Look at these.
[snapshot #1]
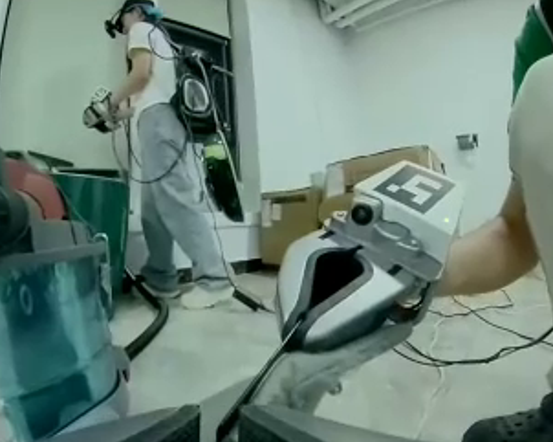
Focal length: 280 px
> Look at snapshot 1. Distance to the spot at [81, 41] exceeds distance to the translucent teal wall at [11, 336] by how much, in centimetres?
116.7 cm
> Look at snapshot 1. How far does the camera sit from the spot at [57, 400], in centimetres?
21.9 cm
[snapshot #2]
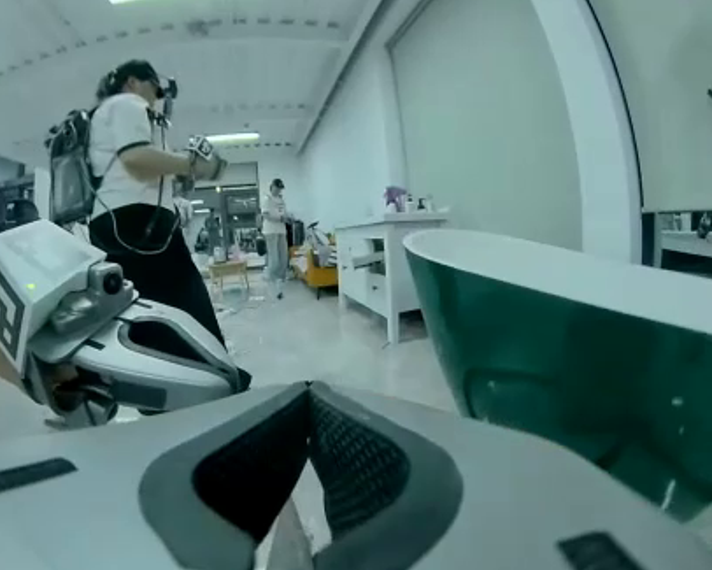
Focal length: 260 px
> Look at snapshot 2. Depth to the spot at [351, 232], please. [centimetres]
199.2 cm
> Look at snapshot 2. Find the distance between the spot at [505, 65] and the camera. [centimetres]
114.9 cm
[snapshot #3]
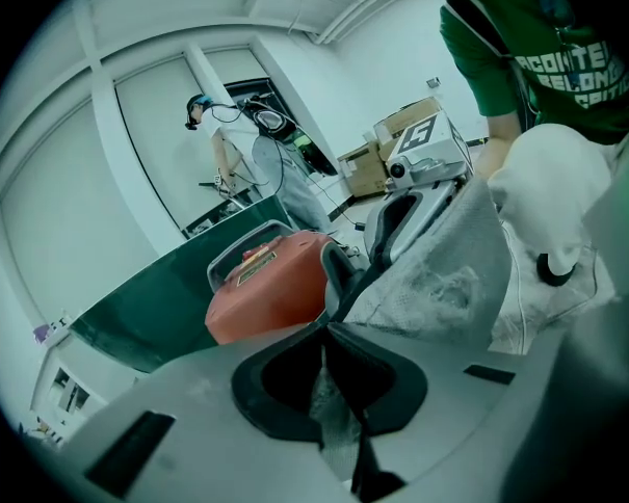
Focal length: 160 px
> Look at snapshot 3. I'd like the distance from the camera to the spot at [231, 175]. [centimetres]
122.7 cm
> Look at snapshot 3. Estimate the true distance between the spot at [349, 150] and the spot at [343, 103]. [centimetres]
76.2 cm
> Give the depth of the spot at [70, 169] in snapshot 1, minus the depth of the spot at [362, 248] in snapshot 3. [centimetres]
39.2 cm
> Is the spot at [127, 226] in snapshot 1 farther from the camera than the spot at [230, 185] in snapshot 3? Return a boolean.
False
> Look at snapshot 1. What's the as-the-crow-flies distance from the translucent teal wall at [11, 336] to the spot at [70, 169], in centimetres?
148.4 cm
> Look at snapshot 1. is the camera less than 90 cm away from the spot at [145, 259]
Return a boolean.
False
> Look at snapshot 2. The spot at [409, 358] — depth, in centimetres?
145.7 cm
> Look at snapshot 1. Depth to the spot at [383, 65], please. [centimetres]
286.2 cm
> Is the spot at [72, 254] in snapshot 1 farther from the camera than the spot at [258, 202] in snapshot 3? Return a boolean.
False
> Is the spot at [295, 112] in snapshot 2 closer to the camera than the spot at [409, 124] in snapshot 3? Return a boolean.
False
